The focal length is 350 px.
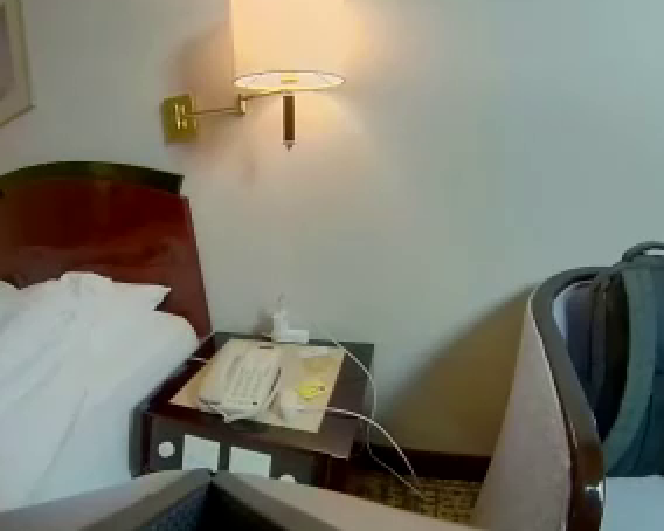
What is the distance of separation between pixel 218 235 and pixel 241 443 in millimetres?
621

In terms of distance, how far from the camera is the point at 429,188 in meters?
0.907

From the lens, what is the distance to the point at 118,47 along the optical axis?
904 mm

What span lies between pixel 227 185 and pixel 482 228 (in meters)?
0.684

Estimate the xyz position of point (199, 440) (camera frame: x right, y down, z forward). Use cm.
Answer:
(-26.3, 37.9, 66.7)

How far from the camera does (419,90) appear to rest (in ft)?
2.776

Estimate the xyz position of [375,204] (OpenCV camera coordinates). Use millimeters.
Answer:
(113, -154, 941)

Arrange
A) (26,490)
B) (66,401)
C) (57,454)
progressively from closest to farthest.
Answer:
1. (26,490)
2. (57,454)
3. (66,401)

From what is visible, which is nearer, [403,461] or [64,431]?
[64,431]

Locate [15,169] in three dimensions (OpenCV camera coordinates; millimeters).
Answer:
(-1330, -466, 1110)

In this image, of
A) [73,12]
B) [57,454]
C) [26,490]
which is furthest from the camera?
[73,12]

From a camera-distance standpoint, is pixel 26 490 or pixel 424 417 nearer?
pixel 26 490

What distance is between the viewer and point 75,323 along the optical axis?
29.04 inches

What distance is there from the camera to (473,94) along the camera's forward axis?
2.724 feet

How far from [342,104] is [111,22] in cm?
80.6

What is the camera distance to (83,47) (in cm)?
91.8

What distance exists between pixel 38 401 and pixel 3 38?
155.4cm

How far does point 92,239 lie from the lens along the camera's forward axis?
1103 millimetres

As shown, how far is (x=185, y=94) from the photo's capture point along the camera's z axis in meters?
0.924

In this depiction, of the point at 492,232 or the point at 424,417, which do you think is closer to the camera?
the point at 492,232

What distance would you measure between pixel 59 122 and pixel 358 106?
1069mm

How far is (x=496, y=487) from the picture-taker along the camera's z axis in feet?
2.509

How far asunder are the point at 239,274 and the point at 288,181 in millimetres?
324
